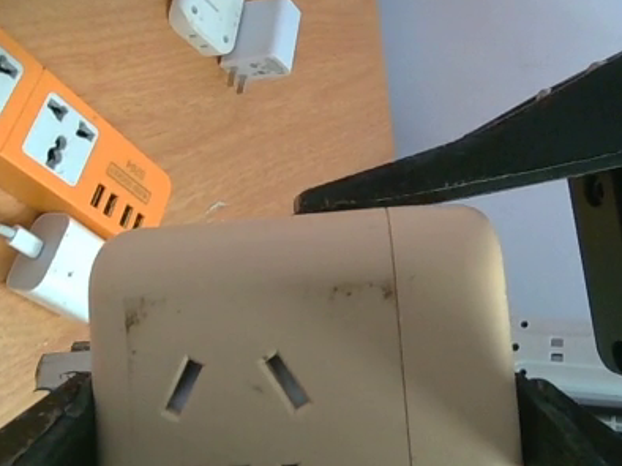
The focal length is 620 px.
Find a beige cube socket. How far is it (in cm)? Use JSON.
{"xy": [303, 372], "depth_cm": 7.9}
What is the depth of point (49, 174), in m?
0.286
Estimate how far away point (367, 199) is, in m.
0.109
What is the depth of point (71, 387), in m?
0.086
